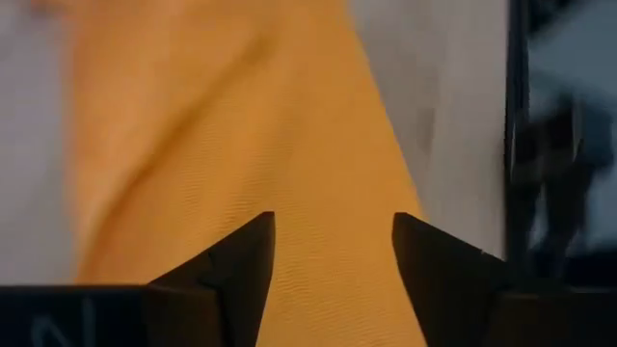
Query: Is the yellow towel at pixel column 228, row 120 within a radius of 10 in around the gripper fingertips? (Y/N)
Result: Y.
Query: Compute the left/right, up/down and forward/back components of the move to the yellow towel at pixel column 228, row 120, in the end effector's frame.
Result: Left: 2.4 in; up: 0.9 in; forward: 3.7 in.
